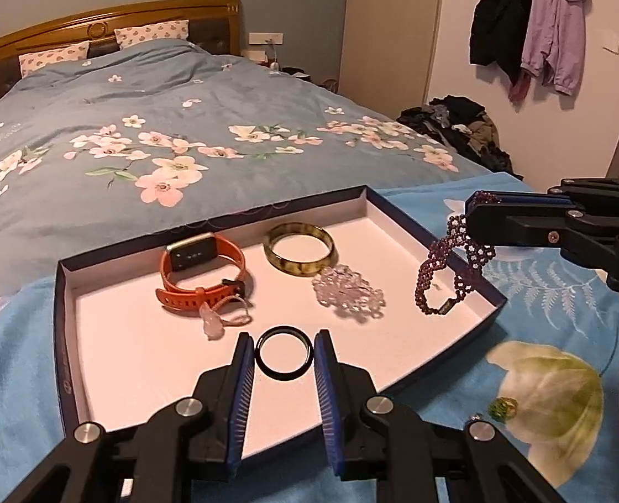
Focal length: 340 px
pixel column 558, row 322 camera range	257 mm
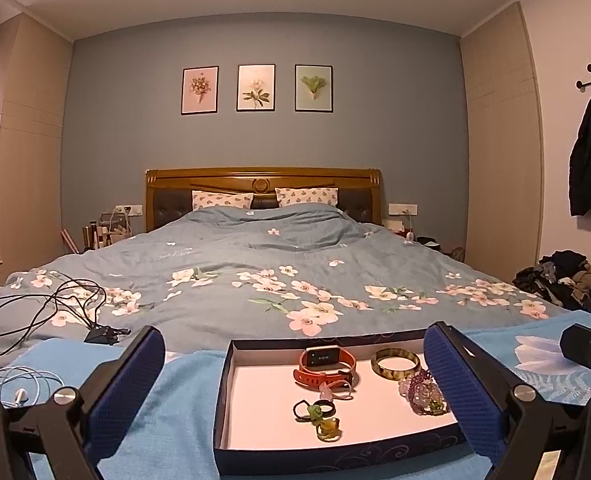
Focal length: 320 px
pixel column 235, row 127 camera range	2350 mm
